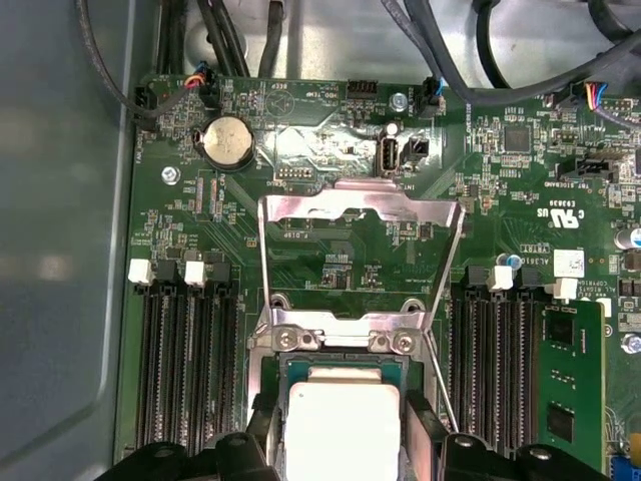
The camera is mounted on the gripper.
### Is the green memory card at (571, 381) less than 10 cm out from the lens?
no

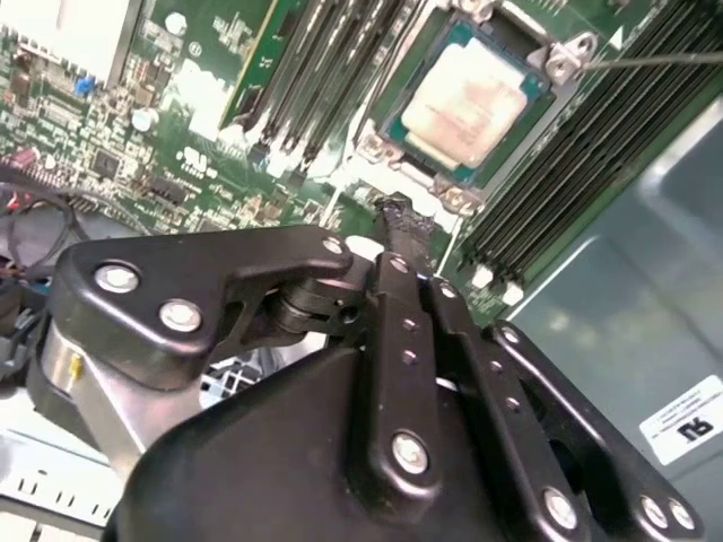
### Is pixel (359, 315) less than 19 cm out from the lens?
yes

